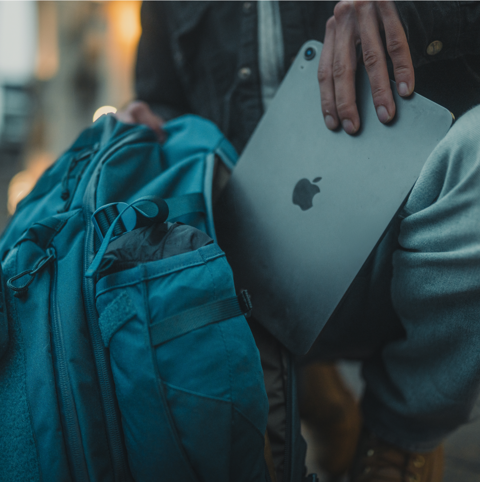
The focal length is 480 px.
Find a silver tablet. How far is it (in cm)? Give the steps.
Pixel: (316, 197)
Endpoints: (258, 320), (367, 76)
Size in the image = √((367 - 258)² + (320 - 76)²) = 267 px
True size ≈ 21.8 cm
Distance from the camera = focal length × true size / size in the image = 480 × 21.8 / 267 = 39.2 cm
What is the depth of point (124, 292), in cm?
33.0
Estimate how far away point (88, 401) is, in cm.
33.8
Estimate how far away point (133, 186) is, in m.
0.43
